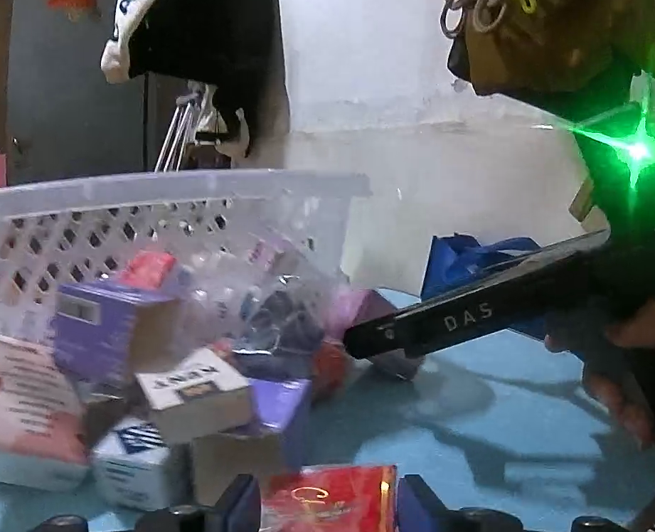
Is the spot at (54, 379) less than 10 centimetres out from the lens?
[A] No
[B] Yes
A
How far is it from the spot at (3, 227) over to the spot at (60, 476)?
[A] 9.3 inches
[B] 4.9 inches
B
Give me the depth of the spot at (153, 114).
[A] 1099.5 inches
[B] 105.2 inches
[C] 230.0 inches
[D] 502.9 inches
B
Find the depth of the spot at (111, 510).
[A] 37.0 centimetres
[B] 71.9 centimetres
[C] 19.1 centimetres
C
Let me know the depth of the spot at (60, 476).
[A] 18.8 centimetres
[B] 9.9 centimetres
A
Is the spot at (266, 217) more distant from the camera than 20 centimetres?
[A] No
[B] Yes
B
